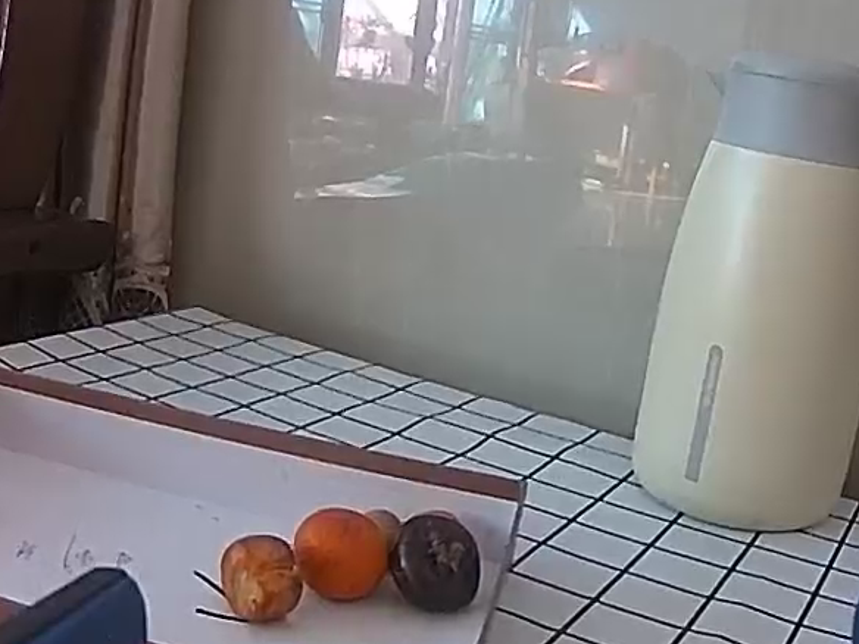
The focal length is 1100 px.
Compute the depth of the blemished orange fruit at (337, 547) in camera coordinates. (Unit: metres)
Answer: Roughly 0.463 m from the viewpoint.
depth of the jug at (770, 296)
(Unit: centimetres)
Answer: Around 59.3 cm.
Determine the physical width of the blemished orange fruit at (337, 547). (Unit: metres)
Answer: I'd say 0.040 m.
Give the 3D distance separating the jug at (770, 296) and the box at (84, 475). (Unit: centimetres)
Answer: Just about 38.0 cm.
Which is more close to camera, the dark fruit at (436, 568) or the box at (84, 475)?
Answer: The closer one is the dark fruit.
